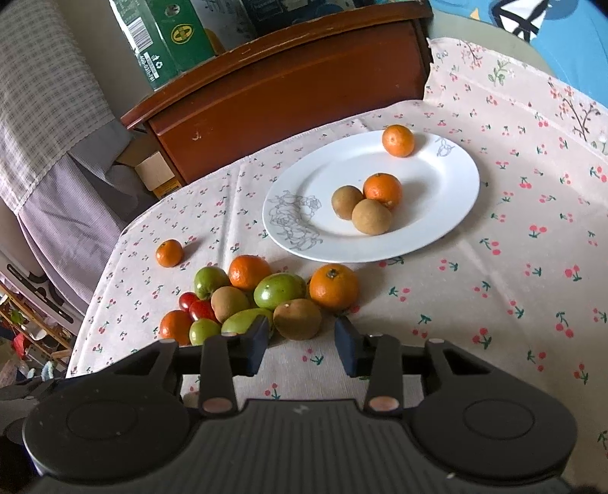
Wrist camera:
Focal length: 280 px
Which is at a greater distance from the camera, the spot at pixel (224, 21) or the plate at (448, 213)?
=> the spot at pixel (224, 21)
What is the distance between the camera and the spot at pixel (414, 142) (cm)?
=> 27.2 cm
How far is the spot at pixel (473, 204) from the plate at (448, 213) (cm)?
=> 2.1 cm
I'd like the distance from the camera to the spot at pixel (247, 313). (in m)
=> 0.179 m
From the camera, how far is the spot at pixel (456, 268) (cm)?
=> 16.7 cm
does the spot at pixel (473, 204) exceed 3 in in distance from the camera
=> yes
